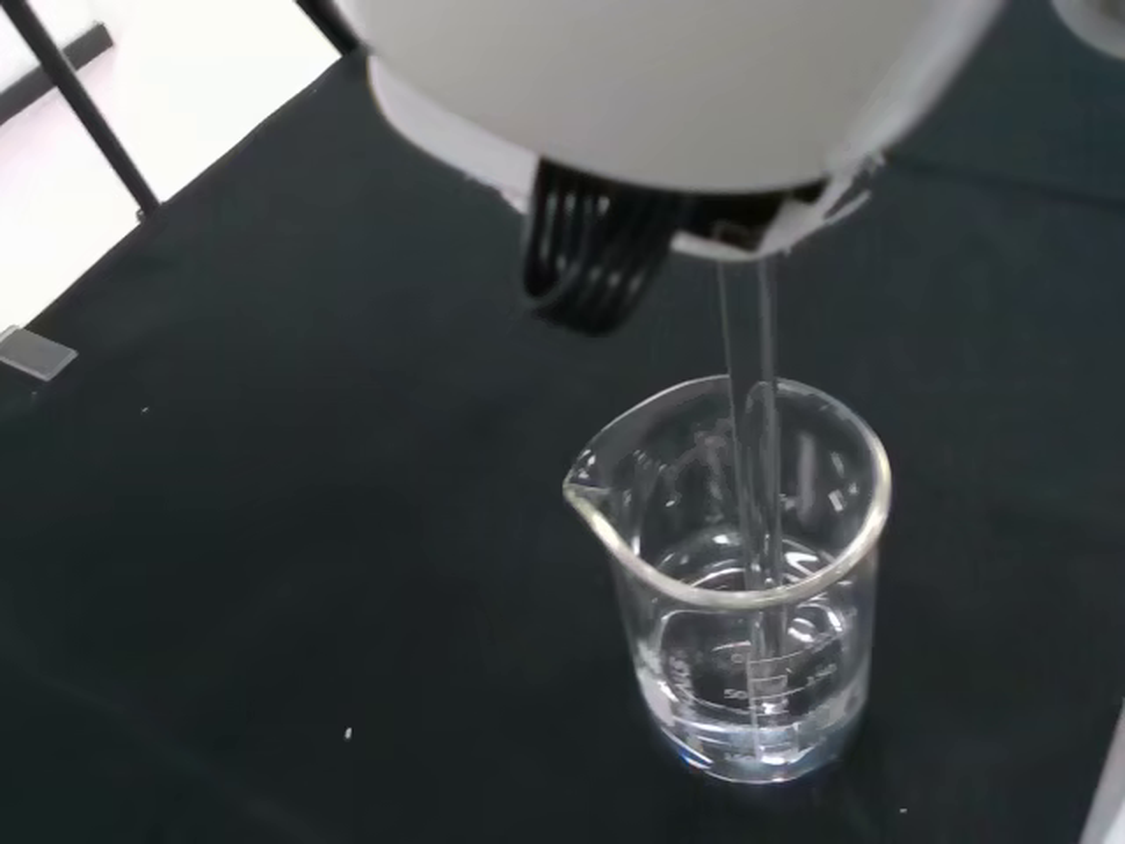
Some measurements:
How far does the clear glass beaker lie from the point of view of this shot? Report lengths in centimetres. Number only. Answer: 25.2
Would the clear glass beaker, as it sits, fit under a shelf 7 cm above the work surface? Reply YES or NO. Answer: NO.
